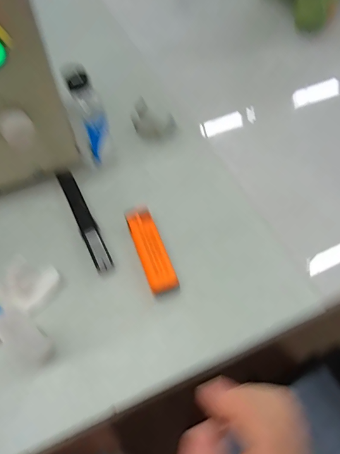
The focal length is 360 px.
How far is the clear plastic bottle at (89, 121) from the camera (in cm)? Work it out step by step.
Endpoints: (68, 70), (100, 164)
True size ≈ 9.5 cm
Size in the image = √((100 − 68)² + (164 − 70)²) = 99 px
Distance = focal length × true size / size in the image = 360 × 9.5 / 99 = 34.5 cm
